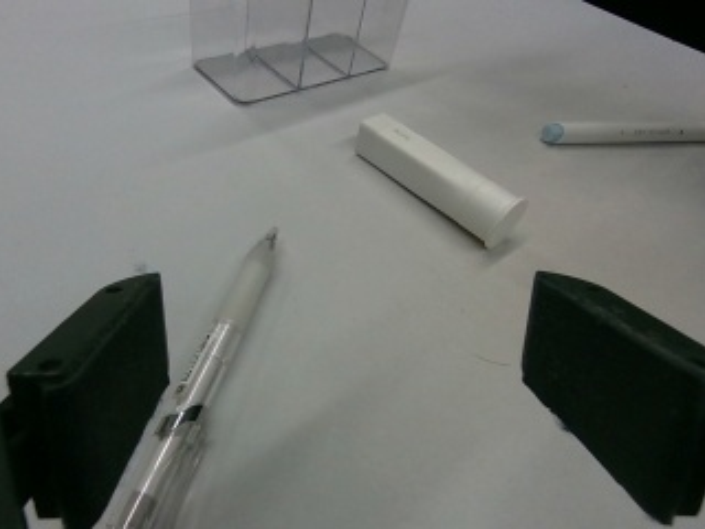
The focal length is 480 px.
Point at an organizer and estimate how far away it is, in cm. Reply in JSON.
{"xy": [274, 47], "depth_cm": 26.0}
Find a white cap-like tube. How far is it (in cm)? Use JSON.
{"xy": [461, 192], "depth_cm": 21.8}
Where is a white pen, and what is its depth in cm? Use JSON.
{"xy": [148, 497], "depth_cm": 13.2}
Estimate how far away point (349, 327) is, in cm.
18.2
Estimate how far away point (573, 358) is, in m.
0.084
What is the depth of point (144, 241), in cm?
19.7
